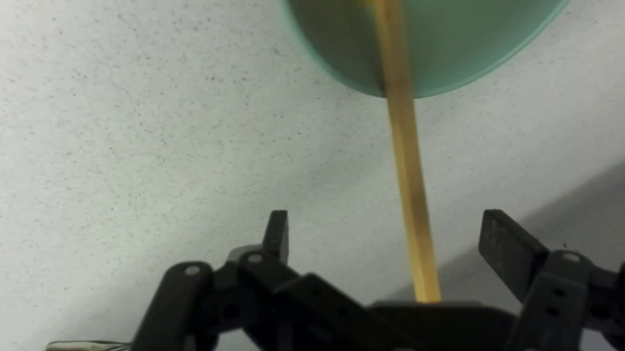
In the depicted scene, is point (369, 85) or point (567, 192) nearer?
point (369, 85)

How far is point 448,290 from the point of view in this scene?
50.5cm

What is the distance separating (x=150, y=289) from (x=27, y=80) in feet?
0.849

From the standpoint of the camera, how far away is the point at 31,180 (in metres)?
0.289

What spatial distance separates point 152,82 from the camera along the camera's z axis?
26.3 centimetres

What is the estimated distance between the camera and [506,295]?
1.519ft

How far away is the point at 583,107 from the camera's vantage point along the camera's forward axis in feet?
1.223

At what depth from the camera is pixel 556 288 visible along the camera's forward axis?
0.304ft

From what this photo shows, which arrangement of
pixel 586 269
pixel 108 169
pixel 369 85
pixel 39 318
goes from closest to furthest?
pixel 586 269
pixel 369 85
pixel 108 169
pixel 39 318

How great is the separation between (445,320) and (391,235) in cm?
36.5

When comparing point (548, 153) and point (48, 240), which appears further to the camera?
point (548, 153)

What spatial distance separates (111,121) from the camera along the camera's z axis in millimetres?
275

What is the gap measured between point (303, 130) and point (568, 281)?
25.1 centimetres

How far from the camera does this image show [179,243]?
37.7 centimetres

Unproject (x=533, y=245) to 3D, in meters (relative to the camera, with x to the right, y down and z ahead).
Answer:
(0.078, 0.025, 0.127)

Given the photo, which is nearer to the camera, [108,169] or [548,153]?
[108,169]

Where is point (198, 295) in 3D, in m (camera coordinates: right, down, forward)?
(-0.032, 0.033, 0.099)

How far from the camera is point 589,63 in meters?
0.340

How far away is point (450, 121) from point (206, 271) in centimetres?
30.8

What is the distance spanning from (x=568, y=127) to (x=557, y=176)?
0.074 meters

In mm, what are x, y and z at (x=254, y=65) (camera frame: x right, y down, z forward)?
(-45, -85, 274)

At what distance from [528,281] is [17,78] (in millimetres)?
313

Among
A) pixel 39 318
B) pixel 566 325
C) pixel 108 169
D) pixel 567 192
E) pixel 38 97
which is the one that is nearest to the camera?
pixel 566 325
